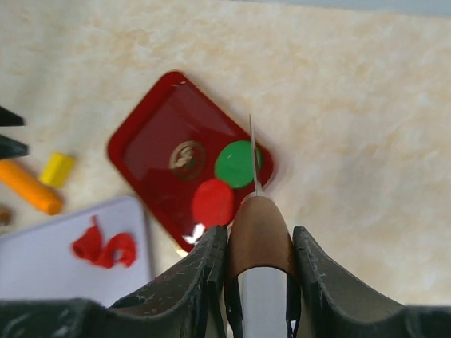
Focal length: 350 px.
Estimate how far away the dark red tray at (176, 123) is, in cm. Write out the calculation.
Physical size ≈ 16.7 cm
Edges: (142, 200), (223, 111)
Size in pixels = √((223 − 142)² + (200 − 111)²) = 120 px
Distance = focal length × physical size ÷ size in pixels = 350 × 16.7 ÷ 120 = 48.7 cm
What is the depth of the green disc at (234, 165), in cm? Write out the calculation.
Physical size ≈ 6.0 cm
Edges: (234, 142), (234, 187)
Size in pixels = 187 − 142 = 45 px
Distance = focal length × physical size ÷ size in pixels = 350 × 6.0 ÷ 45 = 46.7 cm
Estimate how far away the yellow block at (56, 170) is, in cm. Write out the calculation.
Physical size ≈ 5.1 cm
Edges: (49, 185), (64, 155)
Size in pixels = √((64 − 49)² + (185 − 155)²) = 34 px
Distance = focal length × physical size ÷ size in pixels = 350 × 5.1 ÷ 34 = 52.5 cm
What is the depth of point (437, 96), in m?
0.384
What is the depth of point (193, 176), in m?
0.465
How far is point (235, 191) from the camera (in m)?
0.436
